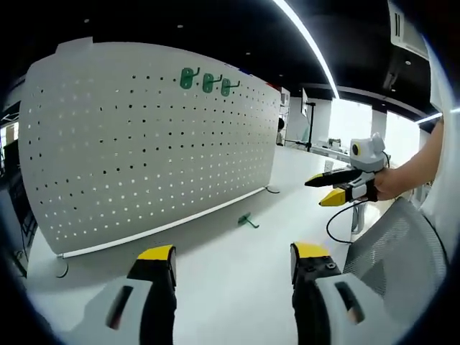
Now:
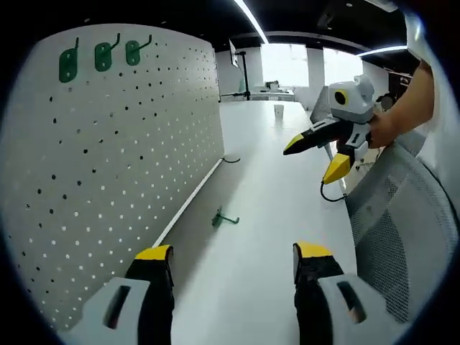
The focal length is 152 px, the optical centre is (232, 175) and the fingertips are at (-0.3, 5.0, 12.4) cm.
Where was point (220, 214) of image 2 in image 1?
[247, 218]
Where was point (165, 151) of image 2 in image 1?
[222, 161]
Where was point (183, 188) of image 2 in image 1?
[222, 194]
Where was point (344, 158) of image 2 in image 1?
[340, 191]
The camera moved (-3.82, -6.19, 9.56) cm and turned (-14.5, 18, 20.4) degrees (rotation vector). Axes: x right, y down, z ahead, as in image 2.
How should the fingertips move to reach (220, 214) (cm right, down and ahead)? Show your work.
In image 1: (247, 218)
Lens distortion: small
With the camera's turn undone = (247, 218) rotated by (14.5, -18, -20.4) degrees = (207, 180)
Shift in y = 180 − 214 = -34 px
Pixels from centre = 180 − 175 = 5 px
Depth = (focal length × move down − pixels from centre × move ahead) ÷ shift = (152 × (-6.19) − 5 × 9.56) ÷ (-34) = (-940.88 − 47.8) ÷ (-34) = -988.68 ÷ (-34) = 29.1 cm
Right of the camera ≈ -2.3 cm
Down from the camera ≈ 7.7 cm
Offset = (right, down, depth) − fingertips = (-2.3, 7.7, 29.1) − (-0.3, 5.0, 12.4) = (-2.0, 2.7, 16.7) cm
Between the fingers? no
